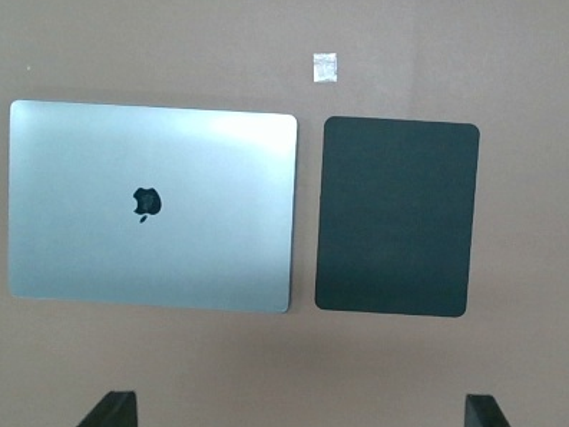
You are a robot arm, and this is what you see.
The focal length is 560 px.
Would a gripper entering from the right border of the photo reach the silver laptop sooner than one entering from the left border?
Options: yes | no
no
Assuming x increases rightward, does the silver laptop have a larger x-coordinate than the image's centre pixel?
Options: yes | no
no
